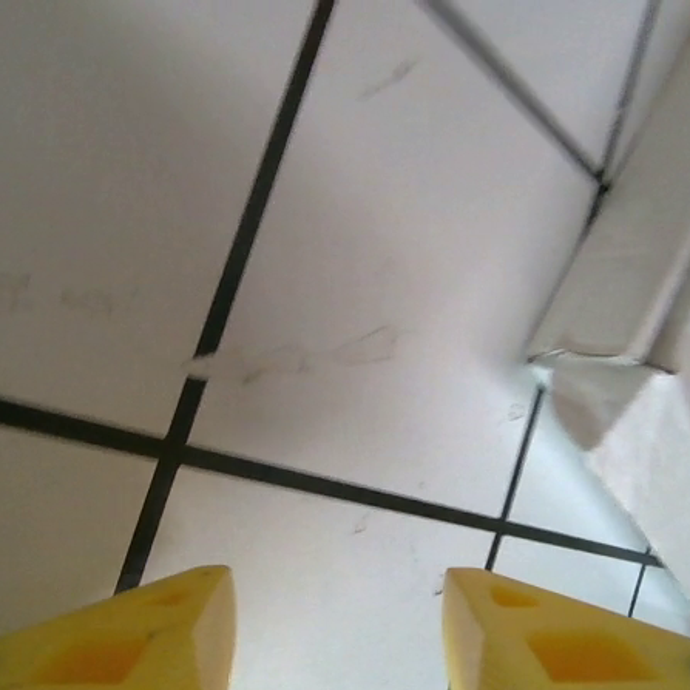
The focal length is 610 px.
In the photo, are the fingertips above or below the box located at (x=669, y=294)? Below.
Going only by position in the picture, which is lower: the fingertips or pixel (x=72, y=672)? Pixel (x=72, y=672).
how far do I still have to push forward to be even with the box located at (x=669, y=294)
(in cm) Roughly 6.9 centimeters.
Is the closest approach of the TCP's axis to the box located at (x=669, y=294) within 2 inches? nope
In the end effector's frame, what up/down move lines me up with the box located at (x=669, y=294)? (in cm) 2.5 centimeters up.
